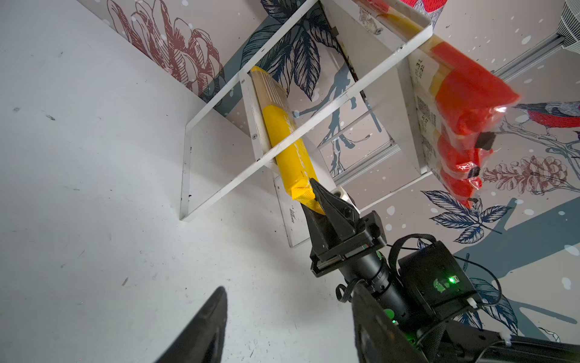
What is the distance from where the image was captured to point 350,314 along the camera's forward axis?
58.5 centimetres

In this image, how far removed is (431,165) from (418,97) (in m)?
0.16

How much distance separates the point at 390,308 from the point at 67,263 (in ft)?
1.12

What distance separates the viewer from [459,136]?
174 millimetres

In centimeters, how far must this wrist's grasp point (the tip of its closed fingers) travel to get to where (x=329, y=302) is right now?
50.3

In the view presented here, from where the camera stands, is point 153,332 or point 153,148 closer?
point 153,332

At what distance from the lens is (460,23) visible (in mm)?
586

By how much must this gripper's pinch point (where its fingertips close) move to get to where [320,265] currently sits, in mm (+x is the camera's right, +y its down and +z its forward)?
(42, 54, 167)

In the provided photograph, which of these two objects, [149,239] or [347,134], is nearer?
[149,239]

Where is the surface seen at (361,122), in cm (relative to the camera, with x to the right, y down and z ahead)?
(27.4, -19.4, 77.3)

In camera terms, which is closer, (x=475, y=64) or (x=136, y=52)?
(x=475, y=64)

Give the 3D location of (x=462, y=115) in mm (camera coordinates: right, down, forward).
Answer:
(135, -44, 158)

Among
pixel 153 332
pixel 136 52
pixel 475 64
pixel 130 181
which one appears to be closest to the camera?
pixel 475 64

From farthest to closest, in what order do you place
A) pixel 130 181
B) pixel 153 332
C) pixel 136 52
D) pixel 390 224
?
pixel 390 224
pixel 136 52
pixel 130 181
pixel 153 332

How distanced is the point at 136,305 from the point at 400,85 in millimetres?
351

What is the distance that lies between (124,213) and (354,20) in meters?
0.34

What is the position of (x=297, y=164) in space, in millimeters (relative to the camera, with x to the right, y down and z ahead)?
(11, -14, 247)

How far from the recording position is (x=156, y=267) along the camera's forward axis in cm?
24.1

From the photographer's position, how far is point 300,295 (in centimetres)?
43.9

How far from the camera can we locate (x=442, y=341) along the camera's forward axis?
243mm

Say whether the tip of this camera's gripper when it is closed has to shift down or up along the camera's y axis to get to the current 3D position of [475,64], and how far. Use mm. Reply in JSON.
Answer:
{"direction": "up", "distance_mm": 130}

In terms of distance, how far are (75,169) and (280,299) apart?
1.152 ft

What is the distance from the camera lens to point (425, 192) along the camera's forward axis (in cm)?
73.3

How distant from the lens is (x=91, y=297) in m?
0.18

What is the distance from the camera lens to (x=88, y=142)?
0.817ft

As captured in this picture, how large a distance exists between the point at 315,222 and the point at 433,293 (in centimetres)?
15.3

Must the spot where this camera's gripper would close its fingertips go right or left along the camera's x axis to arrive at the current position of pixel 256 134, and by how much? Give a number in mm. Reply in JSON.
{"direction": "left", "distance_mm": 40}
